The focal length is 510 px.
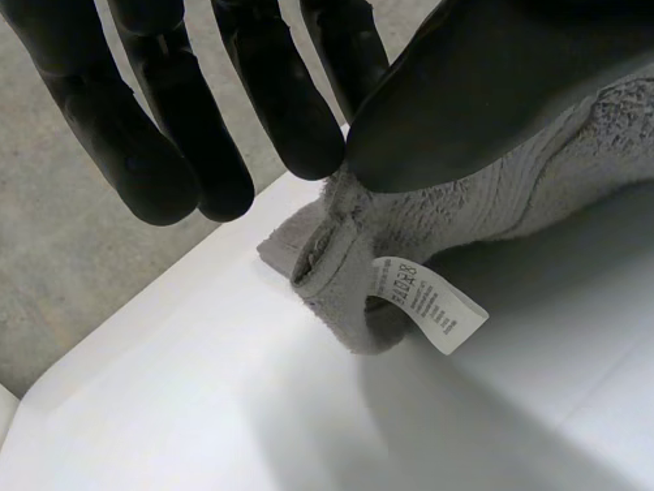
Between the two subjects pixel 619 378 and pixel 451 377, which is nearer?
pixel 619 378

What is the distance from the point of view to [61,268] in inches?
23.99

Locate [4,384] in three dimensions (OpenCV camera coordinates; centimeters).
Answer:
(-39.4, 17.0, 61.1)

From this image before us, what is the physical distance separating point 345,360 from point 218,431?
87 mm

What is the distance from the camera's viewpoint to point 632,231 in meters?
0.22

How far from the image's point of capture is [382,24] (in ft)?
2.27

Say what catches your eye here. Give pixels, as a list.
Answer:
- towel (461, 193)

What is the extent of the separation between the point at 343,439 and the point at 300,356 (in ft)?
0.25

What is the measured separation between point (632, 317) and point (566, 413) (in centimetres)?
4.5

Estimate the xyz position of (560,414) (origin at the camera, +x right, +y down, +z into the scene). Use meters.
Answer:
(0.078, 0.057, 0.177)

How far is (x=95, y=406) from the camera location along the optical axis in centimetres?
43.2

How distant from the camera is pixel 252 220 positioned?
586 millimetres

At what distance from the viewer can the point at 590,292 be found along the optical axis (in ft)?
0.69

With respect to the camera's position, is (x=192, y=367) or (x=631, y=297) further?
(x=192, y=367)

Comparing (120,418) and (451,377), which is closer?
(451,377)

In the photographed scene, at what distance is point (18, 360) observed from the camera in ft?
2.01

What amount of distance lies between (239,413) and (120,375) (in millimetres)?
211

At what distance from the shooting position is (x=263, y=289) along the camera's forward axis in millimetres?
406
